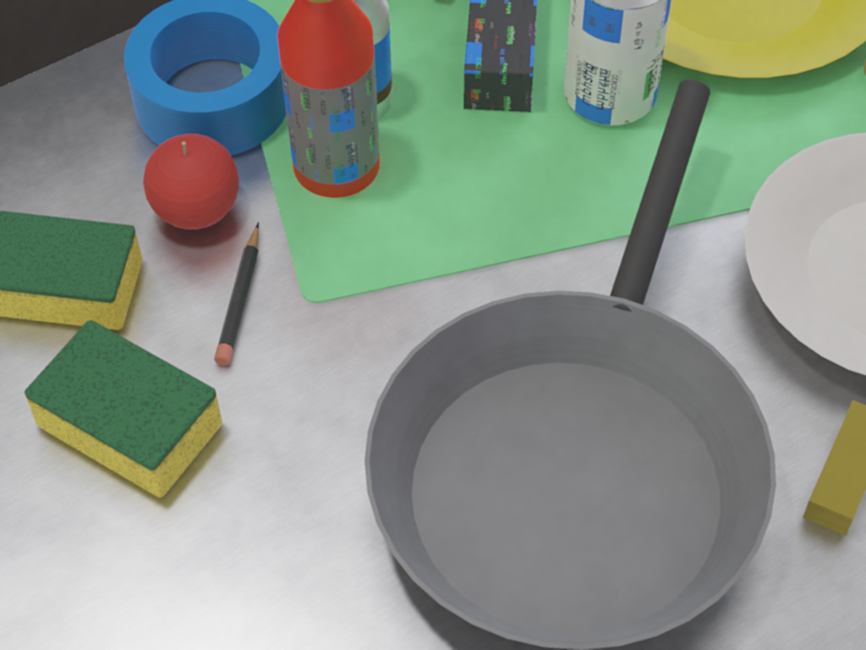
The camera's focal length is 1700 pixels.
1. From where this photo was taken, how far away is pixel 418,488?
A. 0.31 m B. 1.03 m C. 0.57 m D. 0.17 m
B
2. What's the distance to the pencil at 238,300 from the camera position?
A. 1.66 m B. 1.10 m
B
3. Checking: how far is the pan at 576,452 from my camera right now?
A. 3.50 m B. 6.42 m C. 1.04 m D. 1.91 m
C
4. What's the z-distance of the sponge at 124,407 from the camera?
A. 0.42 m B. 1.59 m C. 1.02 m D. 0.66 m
C
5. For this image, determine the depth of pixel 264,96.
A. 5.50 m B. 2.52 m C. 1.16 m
C
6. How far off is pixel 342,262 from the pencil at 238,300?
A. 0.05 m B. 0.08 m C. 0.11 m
B
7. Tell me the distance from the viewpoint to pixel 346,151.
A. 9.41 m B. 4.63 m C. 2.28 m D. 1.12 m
D
